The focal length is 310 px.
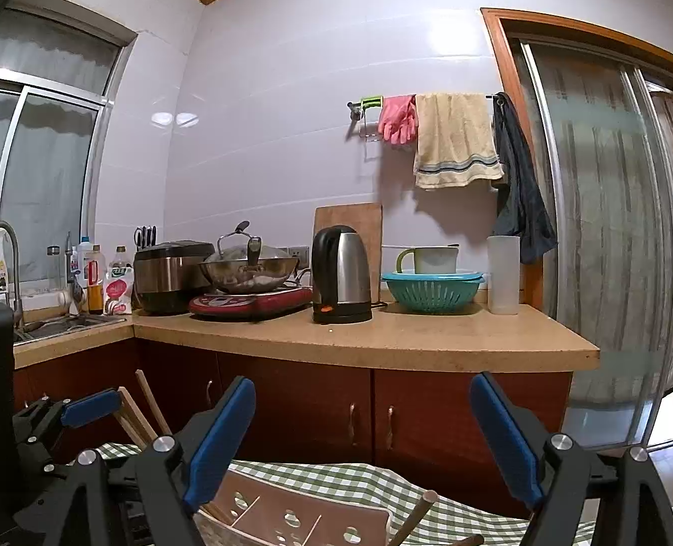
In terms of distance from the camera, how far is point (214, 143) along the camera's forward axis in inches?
54.09

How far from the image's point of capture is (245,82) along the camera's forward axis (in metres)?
1.309

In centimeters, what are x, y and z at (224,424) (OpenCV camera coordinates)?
(-3.7, 4.8, 8.6)

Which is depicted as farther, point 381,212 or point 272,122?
point 272,122

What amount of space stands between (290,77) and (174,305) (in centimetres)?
110.0

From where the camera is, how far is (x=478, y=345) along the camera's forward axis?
48.1cm

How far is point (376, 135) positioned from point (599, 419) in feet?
5.526

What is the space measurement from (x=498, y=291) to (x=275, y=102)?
120.9 centimetres

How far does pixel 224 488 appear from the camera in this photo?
0.789 feet

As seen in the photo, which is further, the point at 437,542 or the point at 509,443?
the point at 437,542

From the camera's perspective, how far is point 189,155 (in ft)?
4.712

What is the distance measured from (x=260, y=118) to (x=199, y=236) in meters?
0.632

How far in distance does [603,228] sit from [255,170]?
1.590m

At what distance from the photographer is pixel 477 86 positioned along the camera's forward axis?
93.6 cm

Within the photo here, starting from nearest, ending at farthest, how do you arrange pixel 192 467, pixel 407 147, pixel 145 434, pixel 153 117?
1. pixel 192 467
2. pixel 145 434
3. pixel 407 147
4. pixel 153 117

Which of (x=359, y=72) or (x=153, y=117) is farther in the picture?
(x=153, y=117)

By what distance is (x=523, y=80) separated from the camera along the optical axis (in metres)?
0.948

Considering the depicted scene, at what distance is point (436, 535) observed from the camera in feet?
0.918

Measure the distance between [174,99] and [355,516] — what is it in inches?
81.94

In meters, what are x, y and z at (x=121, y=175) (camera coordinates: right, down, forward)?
(-1.096, -0.513, 1.228)

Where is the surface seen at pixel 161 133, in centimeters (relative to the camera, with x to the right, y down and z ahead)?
(-101.7, -81.9, 143.3)

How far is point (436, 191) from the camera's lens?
40.10 inches

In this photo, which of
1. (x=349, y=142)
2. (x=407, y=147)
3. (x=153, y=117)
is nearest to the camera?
(x=407, y=147)
